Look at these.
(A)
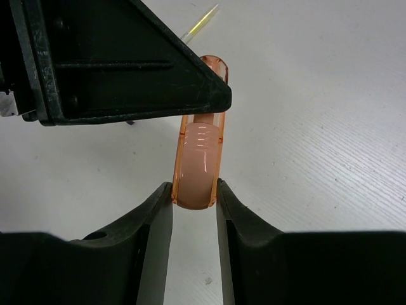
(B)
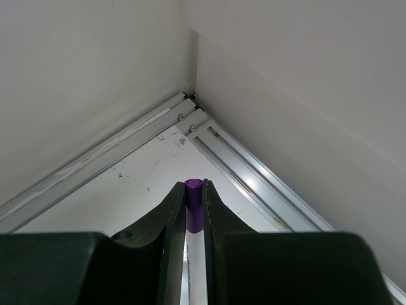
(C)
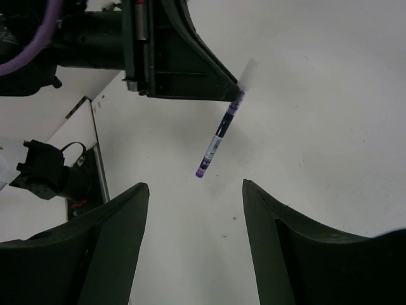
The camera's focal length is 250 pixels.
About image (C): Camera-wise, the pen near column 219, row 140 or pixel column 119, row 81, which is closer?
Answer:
The pen near column 219, row 140.
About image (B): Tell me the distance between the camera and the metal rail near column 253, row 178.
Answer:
374 millimeters from the camera.
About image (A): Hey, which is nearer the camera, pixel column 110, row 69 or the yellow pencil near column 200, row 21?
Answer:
It's pixel column 110, row 69.
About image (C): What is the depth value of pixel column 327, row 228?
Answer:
About 78 millimeters.
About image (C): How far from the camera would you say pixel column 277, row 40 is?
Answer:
Estimated at 409 millimeters.
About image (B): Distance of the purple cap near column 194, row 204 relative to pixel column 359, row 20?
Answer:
Estimated: 172 millimeters.
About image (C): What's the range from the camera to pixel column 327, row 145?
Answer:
Roughly 301 millimeters.
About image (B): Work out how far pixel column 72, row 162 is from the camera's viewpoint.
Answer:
Roughly 365 millimeters.
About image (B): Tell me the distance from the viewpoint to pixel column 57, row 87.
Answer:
It's roughly 267 millimeters from the lens.
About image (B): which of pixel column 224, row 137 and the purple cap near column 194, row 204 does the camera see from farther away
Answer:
I'd go with pixel column 224, row 137.
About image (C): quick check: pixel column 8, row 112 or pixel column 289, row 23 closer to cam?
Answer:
Pixel column 289, row 23 sits closer.
